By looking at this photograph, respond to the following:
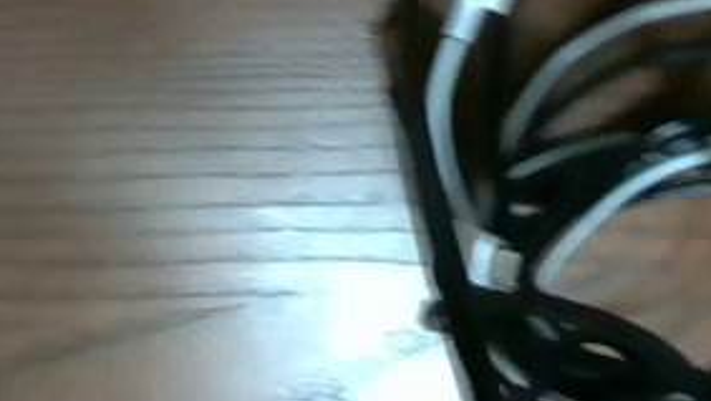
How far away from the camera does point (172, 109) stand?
0.694 ft

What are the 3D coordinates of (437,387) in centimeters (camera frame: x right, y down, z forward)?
(2.5, 5.7, 24.9)

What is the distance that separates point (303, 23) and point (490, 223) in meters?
0.069

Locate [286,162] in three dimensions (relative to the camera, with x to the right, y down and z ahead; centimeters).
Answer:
(-1.7, -0.9, 21.8)

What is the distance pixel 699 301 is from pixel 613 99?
74 mm

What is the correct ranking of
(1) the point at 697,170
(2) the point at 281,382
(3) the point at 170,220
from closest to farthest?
(1) the point at 697,170, (3) the point at 170,220, (2) the point at 281,382

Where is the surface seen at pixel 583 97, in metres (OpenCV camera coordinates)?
(0.061, -0.028, 0.213)

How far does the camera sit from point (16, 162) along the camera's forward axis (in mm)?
216

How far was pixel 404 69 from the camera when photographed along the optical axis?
20.7 centimetres

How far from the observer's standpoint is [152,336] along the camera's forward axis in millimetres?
238

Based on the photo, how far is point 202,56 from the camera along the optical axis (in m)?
0.206

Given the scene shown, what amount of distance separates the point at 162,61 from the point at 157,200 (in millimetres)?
36

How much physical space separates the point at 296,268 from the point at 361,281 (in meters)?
0.019

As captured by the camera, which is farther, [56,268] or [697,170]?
[56,268]

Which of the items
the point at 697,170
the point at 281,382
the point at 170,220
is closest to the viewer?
the point at 697,170

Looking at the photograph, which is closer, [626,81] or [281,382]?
[626,81]

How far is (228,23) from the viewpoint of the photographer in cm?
20.4

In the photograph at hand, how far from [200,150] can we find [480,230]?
74mm

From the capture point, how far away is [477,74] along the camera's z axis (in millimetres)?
207

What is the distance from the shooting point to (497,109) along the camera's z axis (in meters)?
0.207

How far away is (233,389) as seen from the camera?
0.246 meters

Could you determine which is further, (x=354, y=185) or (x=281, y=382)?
(x=281, y=382)

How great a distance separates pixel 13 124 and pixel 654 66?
16.0 cm
